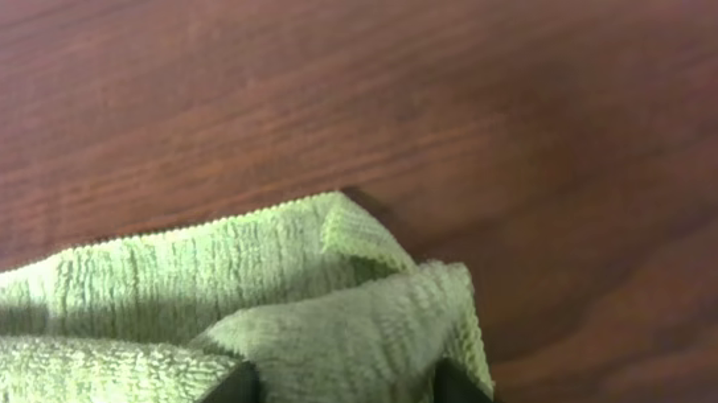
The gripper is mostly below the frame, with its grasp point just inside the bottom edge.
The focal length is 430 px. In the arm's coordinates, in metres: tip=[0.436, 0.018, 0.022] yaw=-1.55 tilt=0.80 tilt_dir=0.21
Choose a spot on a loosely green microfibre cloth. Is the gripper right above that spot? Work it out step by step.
Loosely green microfibre cloth: pixel (81, 344)
Going straight down, the gripper lands at: (338, 393)
Gap right in the picture ≈ -0.077 m
Gap up in the picture ≈ 0.013 m
Picture right, in the arm's axes = (cos(yaw), sin(yaw)) = (cos(-1.55), sin(-1.55)) = (0.021, -1.000)
Picture up, in the arm's axes = (-sin(yaw), cos(yaw)) = (1.000, 0.021)
Move = gap right × picture right + gap up × picture up = -0.077 × (0.021, -1.000) + 0.013 × (1.000, 0.021) = (0.011, 0.077) m
New position = tip + move = (0.436, 0.018) + (0.011, 0.077) = (0.447, 0.095) m
Distance to move = √(0.011² + 0.077²) = 0.078 m
Lined up (within 0.02 m)? 0.078 ≥ 0.02, so no
